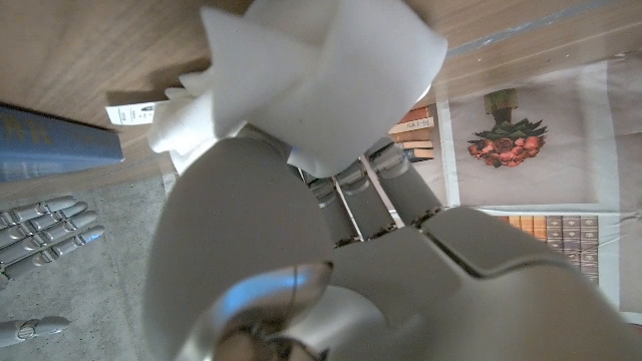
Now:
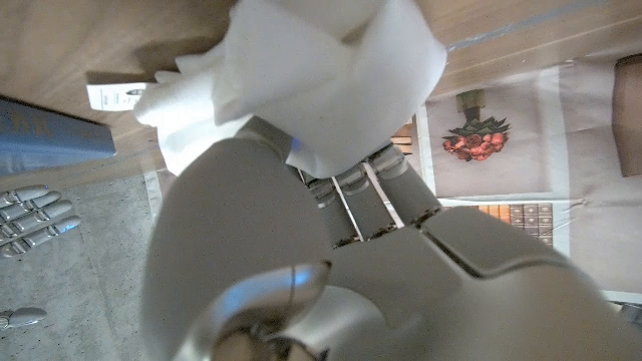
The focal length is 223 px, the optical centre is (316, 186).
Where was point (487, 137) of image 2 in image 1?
[519, 141]
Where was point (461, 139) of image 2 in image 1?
[490, 144]
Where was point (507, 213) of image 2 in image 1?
[542, 225]
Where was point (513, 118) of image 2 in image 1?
[550, 120]
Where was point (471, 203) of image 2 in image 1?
[501, 213]
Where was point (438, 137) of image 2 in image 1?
[463, 141]
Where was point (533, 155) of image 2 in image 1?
[575, 162]
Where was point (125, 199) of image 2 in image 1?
[145, 200]
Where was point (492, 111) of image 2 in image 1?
[525, 113]
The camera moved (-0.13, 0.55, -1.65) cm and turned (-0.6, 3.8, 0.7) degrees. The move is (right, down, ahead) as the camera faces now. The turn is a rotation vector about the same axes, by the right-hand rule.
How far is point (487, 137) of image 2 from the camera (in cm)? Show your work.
Match in image 1: (519, 141)
Lens distortion: small
Corrected for the turn = (519, 141) rotated by (0.6, -3.8, -0.7) degrees = (493, 139)
Parallax in x = 493 − 487 = 6 px, too small to triangulate
Depth ≈ 39.3 cm
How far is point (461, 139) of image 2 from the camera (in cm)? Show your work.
Match in image 1: (490, 144)
Lens distortion: small
Corrected for the turn = (490, 144) rotated by (0.6, -3.8, -0.7) degrees = (467, 142)
Parallax in x = 467 − 461 = 6 px, too small to triangulate
Depth ≈ 40.8 cm
